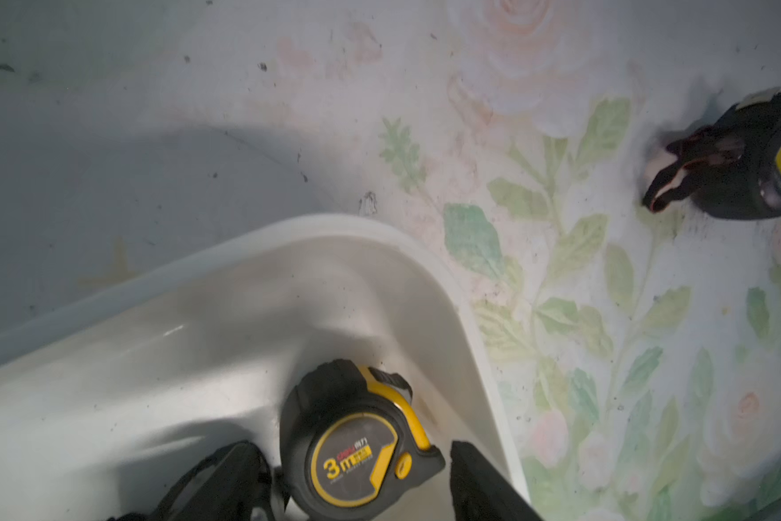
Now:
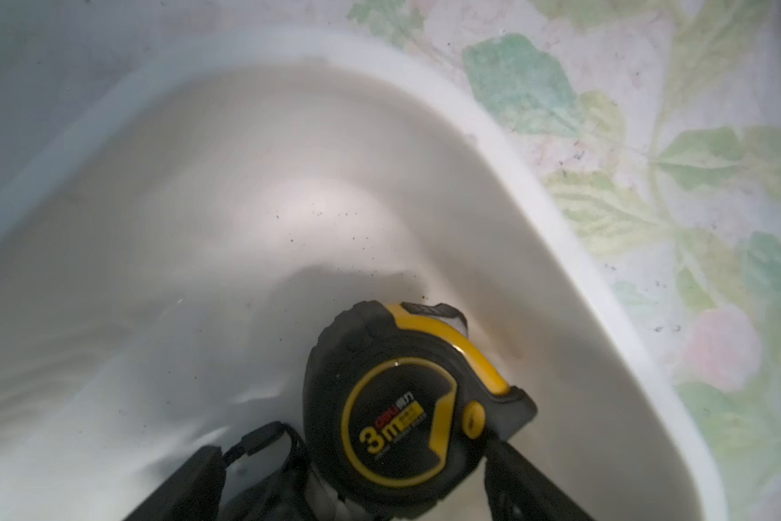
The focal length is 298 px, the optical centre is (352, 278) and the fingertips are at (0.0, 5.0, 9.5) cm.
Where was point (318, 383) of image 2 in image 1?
[303, 419]
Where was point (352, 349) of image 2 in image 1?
[333, 400]
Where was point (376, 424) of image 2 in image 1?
[337, 457]
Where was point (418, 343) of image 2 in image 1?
[379, 404]
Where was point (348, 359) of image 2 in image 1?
[330, 406]
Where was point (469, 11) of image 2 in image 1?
[454, 182]
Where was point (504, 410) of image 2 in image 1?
[425, 462]
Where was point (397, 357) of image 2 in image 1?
[363, 412]
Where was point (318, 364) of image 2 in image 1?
[305, 404]
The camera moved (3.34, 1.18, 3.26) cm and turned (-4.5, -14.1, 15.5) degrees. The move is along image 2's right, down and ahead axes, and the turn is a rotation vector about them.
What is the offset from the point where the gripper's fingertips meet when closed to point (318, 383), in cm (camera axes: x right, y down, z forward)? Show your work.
Match in image 1: (303, 419)
Lens distortion: small
With the camera's turn undone = (303, 419) rotated by (4.5, 14.1, -15.5) degrees = (412, 390)
Shift in x = 412 − 318 = 94 px
Pixels from centre = 412 − 352 = 60 px
Depth = (focal length × move right − pixels from centre × move ahead) ÷ shift = (298 × 3.34 − 60 × 3.26) ÷ 94 = (995.32 − 195.6) ÷ 94 = 799.72 ÷ 94 = 8.5 cm
Right of the camera ≈ -1.0 cm
Down from the camera ≈ 2.8 cm
From the fingertips = (right, down, depth) − fingertips = (-1.0, 2.8, 8.5) − (0.0, 5.0, 9.5) = (-1.0, -2.2, -1.0) cm
If I closed now, would that point be between the fingertips? no
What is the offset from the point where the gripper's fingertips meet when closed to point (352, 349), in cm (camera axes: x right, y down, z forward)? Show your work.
Match in image 1: (333, 400)
Lens distortion: small
With the camera's turn undone = (333, 400) rotated by (4.5, 14.1, -15.5) degrees = (436, 367)
Shift in x = 436 − 352 = 84 px
Pixels from centre = 436 − 352 = 84 px
Depth = (focal length × move right − pixels from centre × move ahead) ÷ shift = (298 × 3.34 − 84 × 3.26) ÷ 84 = (995.32 − 273.84) ÷ 84 = 721.48 ÷ 84 = 8.6 cm
Right of the camera = (x − centre x) × depth ÷ focal length = (352 − 352) × 8.6 ÷ 298 = 0.0 cm
Down from the camera = (y − centre y) × depth ÷ focal length = (349 − 278) × 8.6 ÷ 298 = 2.0 cm
From the fingertips = (right, down, depth) − fingertips = (0.0, 2.0, 8.6) − (0.0, 5.0, 9.5) = (0.0, -3.0, -0.9) cm
If I closed now, would that point be between the fingertips? no
